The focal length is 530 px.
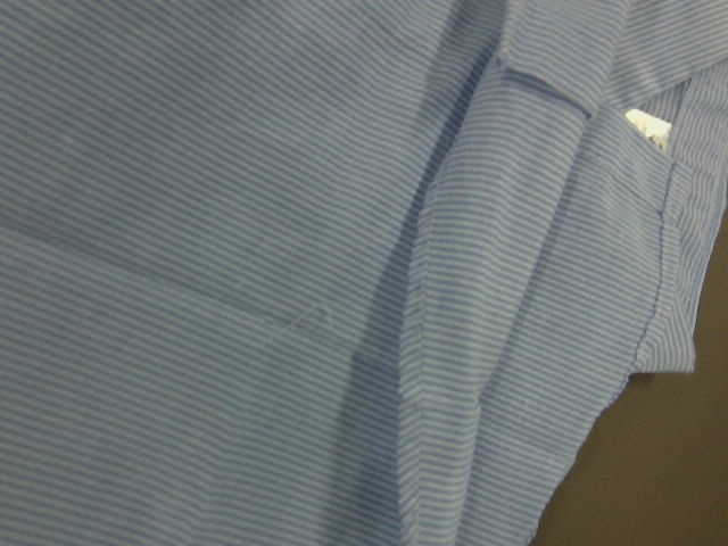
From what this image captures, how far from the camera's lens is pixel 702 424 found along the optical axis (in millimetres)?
224

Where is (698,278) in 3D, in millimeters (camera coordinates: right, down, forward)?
(143, 3, 224)

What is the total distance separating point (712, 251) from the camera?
22.8 centimetres

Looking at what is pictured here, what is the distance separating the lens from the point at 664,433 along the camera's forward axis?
219 mm

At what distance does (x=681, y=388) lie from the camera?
0.222 metres

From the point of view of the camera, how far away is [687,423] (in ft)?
0.730

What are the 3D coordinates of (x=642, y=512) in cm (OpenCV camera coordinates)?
(11.3, 9.9, 21.5)

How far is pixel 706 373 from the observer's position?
8.88 inches

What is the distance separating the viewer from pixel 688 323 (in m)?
0.217

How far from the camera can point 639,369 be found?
20.2cm

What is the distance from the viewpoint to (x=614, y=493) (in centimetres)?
21.2
